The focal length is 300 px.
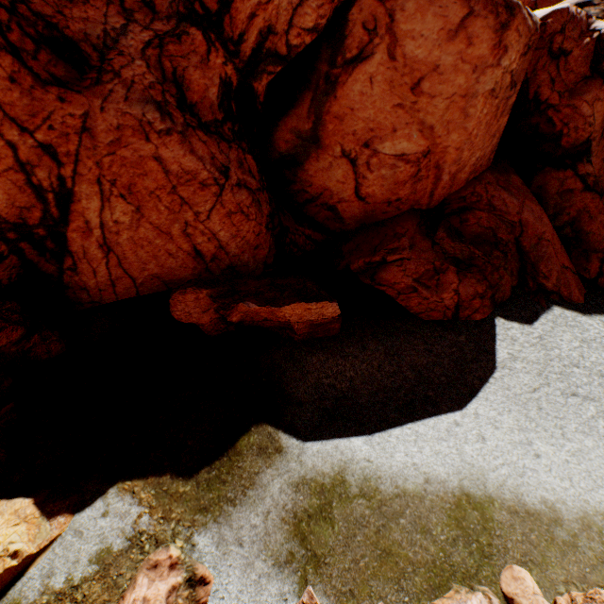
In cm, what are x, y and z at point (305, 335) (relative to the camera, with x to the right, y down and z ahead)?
(12, 119, 1075)

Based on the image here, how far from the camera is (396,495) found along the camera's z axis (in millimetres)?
8156

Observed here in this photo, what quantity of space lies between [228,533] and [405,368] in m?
7.58

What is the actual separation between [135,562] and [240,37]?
669 inches

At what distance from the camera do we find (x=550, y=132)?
672 inches

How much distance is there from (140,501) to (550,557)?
10.0 meters

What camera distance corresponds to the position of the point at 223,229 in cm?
1280

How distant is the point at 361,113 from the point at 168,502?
53.5 feet

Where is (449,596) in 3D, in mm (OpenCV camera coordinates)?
(3188, 6367, 6520)

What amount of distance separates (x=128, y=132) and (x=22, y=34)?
348 cm

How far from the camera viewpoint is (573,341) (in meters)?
12.8

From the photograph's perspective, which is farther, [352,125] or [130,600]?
[352,125]

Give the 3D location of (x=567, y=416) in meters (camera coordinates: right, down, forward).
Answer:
(8.98, 3.88, 10.21)

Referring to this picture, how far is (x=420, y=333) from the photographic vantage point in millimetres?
12289

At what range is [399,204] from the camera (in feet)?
51.7

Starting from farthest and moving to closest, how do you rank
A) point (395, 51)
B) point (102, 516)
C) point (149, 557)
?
point (395, 51) → point (102, 516) → point (149, 557)

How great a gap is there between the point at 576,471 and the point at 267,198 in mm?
14465

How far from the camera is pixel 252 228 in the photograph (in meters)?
13.2

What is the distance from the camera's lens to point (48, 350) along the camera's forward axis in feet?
34.0

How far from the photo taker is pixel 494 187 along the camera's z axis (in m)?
15.3

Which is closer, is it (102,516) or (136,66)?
(102,516)

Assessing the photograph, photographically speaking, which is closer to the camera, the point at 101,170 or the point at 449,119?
the point at 101,170

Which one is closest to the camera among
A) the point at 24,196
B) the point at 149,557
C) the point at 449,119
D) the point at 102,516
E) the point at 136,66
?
the point at 149,557
